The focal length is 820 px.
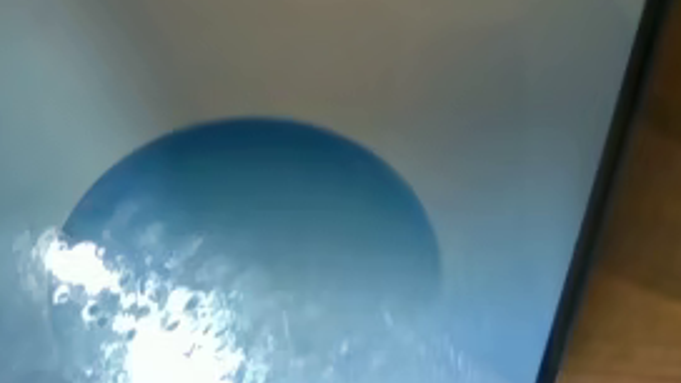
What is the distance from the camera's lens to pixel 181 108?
0.081m

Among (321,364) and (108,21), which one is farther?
(321,364)

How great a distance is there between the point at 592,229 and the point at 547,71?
2.2 cm

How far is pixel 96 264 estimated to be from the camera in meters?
0.086

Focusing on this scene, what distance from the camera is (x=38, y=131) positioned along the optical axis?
0.258 feet

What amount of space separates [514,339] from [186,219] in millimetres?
43

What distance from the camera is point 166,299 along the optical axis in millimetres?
89

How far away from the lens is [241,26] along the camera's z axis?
0.262 feet

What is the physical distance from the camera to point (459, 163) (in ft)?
0.299

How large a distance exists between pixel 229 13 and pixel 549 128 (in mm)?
37

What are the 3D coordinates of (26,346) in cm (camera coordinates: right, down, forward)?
(-3.6, 1.8, 8.8)

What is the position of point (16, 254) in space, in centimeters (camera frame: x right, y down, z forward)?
(-3.5, 0.7, 8.3)

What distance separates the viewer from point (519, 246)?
0.097 metres

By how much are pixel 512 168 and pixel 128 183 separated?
0.135 feet

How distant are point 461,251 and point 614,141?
20 mm

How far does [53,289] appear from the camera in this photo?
0.281 ft

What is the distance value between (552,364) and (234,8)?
0.059m

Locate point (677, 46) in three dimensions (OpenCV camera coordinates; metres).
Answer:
(0.035, -0.016, 0.097)

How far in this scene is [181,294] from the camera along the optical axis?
89 millimetres
